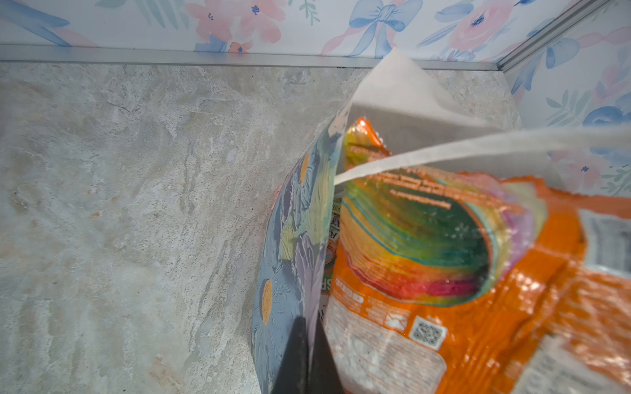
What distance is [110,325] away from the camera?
256mm

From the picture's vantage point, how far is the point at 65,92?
28.7 cm

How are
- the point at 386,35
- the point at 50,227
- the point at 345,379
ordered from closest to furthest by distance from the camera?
1. the point at 345,379
2. the point at 50,227
3. the point at 386,35

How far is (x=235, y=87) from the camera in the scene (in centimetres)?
36.3

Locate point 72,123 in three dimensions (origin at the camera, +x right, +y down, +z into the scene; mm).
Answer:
(-305, -94, 283)

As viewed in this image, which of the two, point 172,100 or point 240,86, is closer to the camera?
point 172,100

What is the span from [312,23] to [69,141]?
39.2 cm

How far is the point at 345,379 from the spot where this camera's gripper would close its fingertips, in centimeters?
3.9

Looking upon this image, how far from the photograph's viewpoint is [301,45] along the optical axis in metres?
0.418

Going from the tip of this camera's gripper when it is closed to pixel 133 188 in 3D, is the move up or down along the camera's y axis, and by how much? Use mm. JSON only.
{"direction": "up", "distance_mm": 67}

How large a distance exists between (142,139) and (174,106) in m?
0.064

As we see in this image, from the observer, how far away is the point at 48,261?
0.820ft

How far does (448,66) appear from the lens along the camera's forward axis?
22.49 inches

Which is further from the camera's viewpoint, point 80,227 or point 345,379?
point 80,227

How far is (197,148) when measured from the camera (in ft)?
1.068

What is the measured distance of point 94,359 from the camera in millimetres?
247

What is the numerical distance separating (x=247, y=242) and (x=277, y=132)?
175 millimetres

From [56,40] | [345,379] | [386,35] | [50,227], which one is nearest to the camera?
[345,379]

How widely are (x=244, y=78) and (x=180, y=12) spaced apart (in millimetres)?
109

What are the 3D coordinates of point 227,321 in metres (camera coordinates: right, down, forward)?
(-0.110, 0.149, 0.295)

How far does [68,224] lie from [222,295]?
0.649 ft

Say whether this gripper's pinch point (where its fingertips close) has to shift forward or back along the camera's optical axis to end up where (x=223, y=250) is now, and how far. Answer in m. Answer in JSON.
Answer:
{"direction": "forward", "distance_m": 0.216}

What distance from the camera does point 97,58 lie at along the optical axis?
30.8 cm

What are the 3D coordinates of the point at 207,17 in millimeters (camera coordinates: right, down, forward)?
(-152, -256, 327)

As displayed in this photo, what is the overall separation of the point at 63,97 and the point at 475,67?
2.858ft

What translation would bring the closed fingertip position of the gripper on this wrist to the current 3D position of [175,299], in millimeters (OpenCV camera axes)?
(-171, 65, 187)

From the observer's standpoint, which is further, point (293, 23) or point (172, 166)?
point (293, 23)
